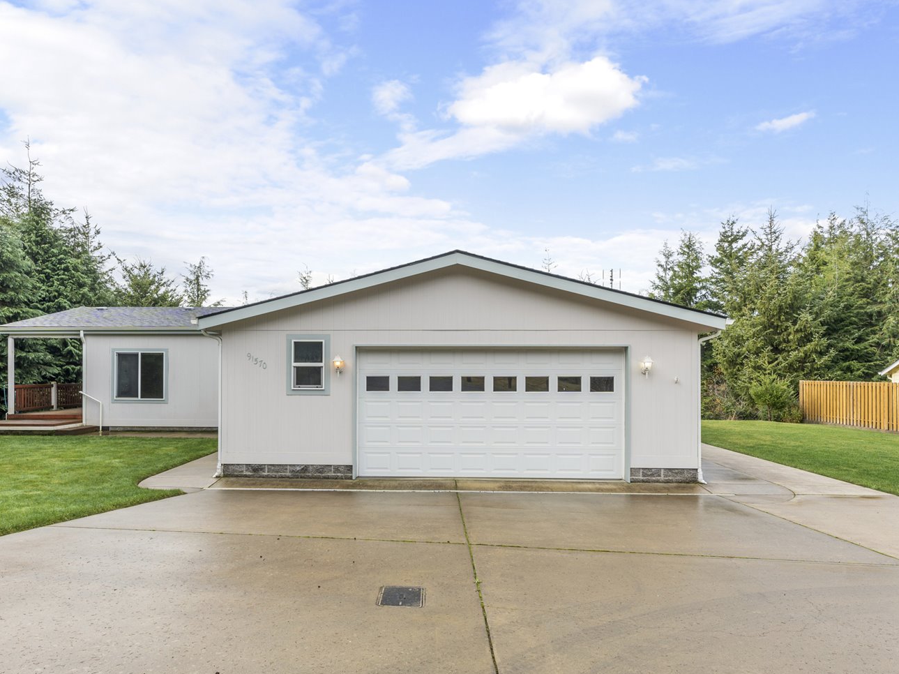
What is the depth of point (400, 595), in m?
4.39
